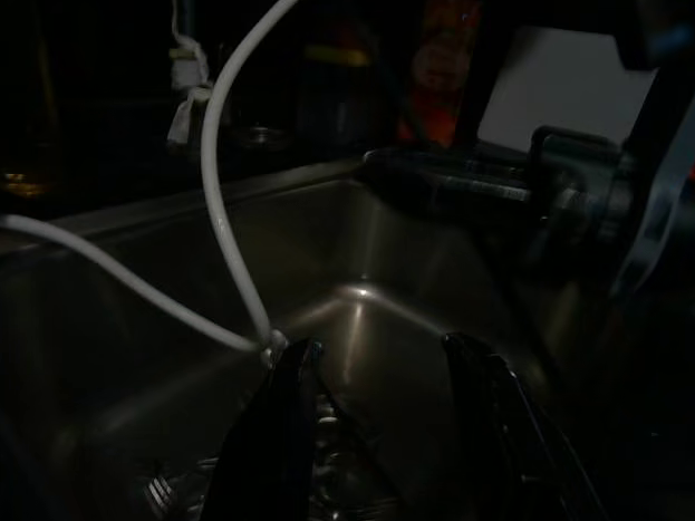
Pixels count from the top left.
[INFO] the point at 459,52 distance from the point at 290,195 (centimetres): 32.4
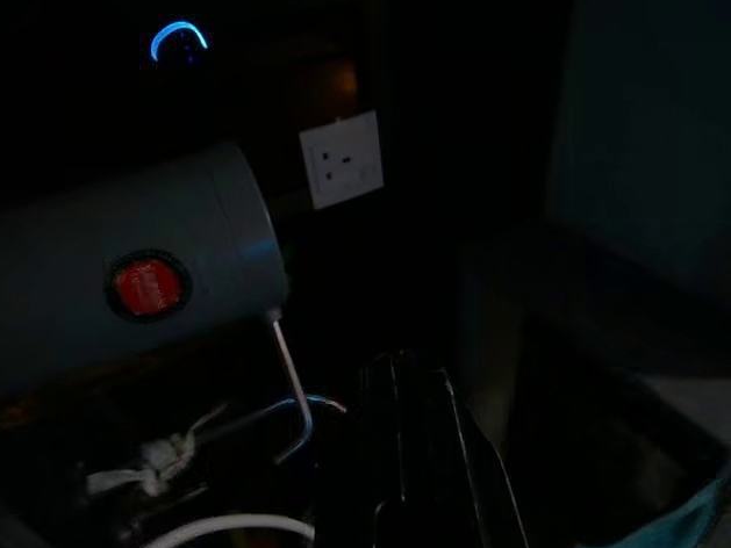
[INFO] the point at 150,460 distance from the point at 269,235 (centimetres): 31.6
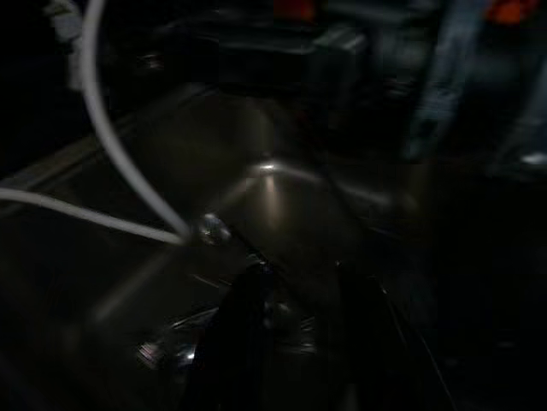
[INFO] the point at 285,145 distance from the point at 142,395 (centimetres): 43.7
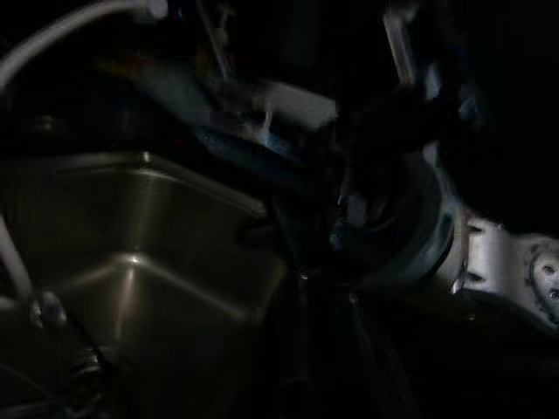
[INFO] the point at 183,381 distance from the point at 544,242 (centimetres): 46.0
